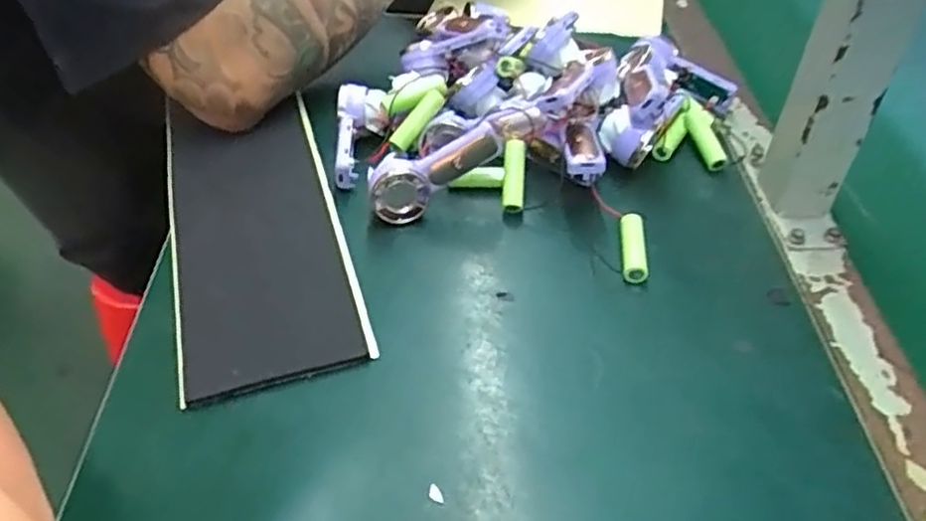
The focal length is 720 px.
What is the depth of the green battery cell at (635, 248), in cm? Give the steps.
Edge pixels: (630, 212), (636, 284)
Real size ≈ 4.6 cm
Size in the image = √((636 - 630)² + (284 - 212)²) = 72 px
Depth = focal length · real size / size in the image = 720 · 4.6 / 72 = 46.0 cm
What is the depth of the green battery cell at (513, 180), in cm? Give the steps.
Edge pixels: (515, 139), (512, 212)
Real size ≈ 5.0 cm
Size in the image = √((515 - 512)² + (212 - 139)²) = 73 px
Depth = focal length · real size / size in the image = 720 · 5.0 / 73 = 49.3 cm
